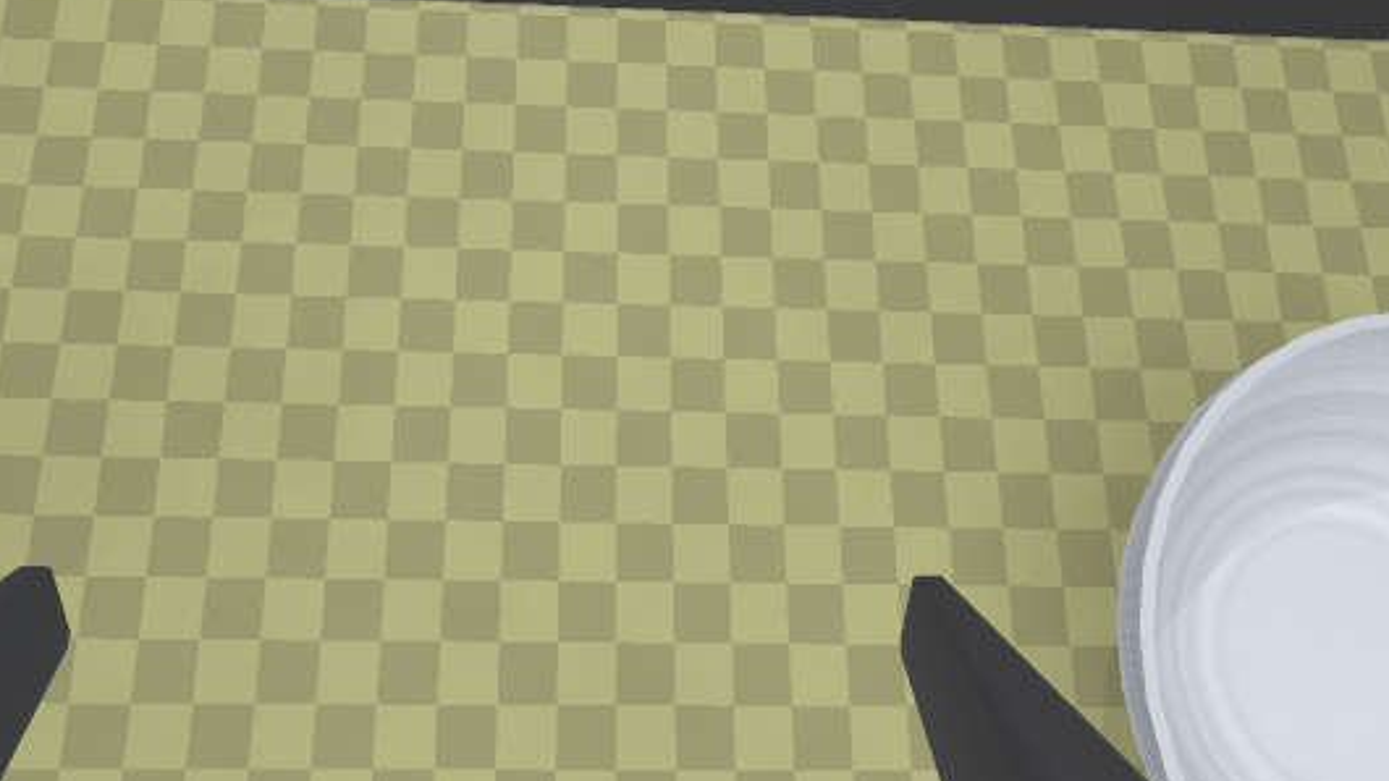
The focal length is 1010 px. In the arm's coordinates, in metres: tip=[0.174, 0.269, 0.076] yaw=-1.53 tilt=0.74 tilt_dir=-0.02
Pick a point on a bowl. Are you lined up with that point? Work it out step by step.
Bowl: pixel (1290, 622)
Where the gripper would land if lowered vertically: (499, 588)
Offset right in the image ≈ 0.199 m
Offset up in the image ≈ -0.007 m
Image right, in the arm's axes = (cos(yaw), sin(yaw)) = (cos(-1.53), sin(-1.53)) = (0.041, -0.999)
Image up, in the arm's axes = (-sin(yaw), cos(yaw)) = (0.999, 0.041)
Move = offset right × image right + offset up × image up = 0.199 × (0.041, -0.999) + (-0.007) × (0.999, 0.041) = (0.001, -0.199) m
New position = tip + move = (0.174, 0.269) + (0.001, -0.199) = (0.175, 0.070) m
Length of the move = √(0.001² + (-0.199)²) = 0.199 m
Lined up (within 0.02 m)? 0.199 ≥ 0.02, so no
